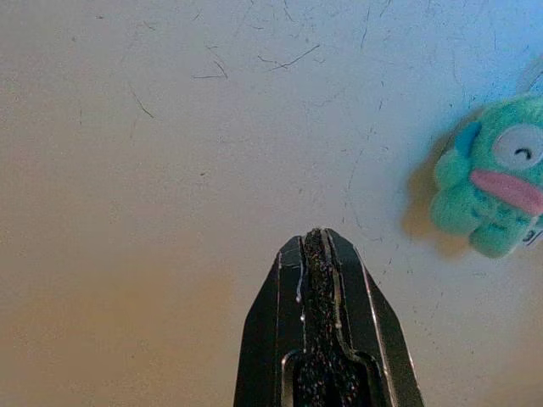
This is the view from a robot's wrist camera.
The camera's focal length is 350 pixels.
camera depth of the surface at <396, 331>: 0.07 metres
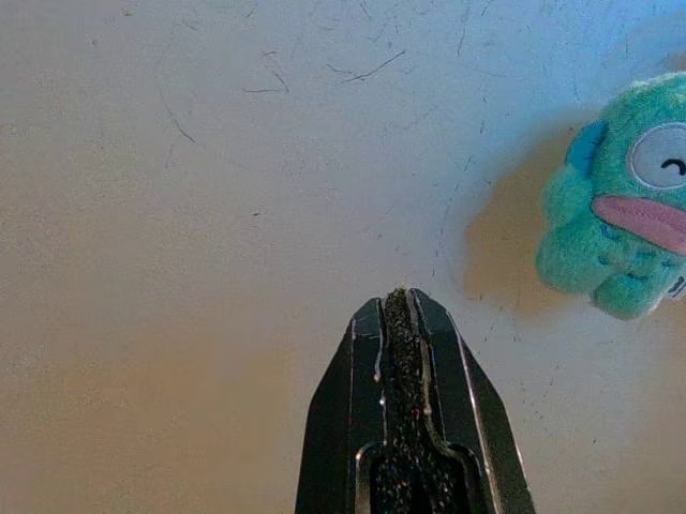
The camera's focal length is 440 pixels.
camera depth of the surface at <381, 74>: 0.18 metres
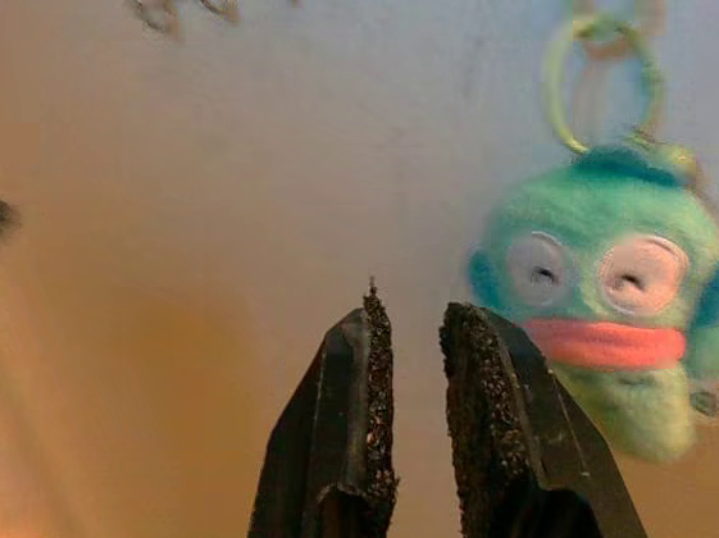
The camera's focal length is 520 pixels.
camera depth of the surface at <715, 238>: 0.13 metres
